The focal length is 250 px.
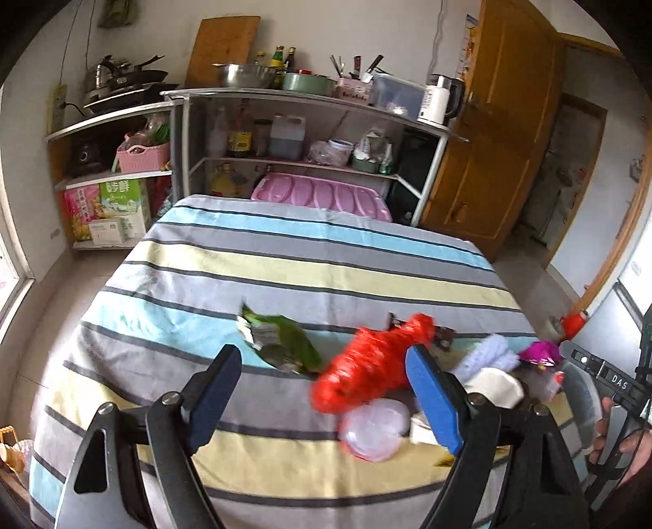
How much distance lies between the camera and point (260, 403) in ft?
0.539

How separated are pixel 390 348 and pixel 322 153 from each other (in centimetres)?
111.1

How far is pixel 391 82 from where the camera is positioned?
0.823 metres

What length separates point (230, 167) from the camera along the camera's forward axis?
1.072m

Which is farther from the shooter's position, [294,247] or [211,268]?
[294,247]

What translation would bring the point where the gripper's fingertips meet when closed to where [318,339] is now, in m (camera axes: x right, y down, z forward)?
(-0.003, 0.019, 0.089)

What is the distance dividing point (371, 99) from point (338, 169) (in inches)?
15.19

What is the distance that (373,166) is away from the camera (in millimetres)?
1138

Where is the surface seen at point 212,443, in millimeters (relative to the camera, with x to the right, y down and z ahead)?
(-75, 112, 132)

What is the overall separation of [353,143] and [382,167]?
207mm

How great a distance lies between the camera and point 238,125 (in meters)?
0.905

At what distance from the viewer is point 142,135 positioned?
0.631m

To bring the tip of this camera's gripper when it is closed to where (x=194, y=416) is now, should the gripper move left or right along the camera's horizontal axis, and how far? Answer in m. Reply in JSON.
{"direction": "left", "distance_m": 0.039}

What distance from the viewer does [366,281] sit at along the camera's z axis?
0.296 meters

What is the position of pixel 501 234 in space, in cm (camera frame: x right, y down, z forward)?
(119.9, -30.1, 135.4)

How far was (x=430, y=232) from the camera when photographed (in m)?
0.439

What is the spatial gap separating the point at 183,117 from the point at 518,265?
8.061 ft

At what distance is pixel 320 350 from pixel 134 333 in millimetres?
172

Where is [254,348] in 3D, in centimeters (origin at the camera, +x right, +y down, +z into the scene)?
(-4.4, 4.5, 15.4)

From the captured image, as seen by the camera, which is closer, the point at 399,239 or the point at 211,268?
the point at 211,268

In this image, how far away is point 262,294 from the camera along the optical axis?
0.816 ft

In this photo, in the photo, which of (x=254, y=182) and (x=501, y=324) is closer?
(x=501, y=324)

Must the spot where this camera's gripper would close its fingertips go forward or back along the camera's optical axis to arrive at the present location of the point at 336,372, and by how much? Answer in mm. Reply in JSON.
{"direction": "forward", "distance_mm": 24}

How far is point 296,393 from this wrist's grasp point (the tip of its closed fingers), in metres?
0.072

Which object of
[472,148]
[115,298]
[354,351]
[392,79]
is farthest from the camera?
[472,148]

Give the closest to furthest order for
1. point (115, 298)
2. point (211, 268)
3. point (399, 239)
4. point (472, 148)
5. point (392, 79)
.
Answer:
1. point (115, 298)
2. point (211, 268)
3. point (399, 239)
4. point (392, 79)
5. point (472, 148)

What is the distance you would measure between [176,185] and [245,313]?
0.847 meters
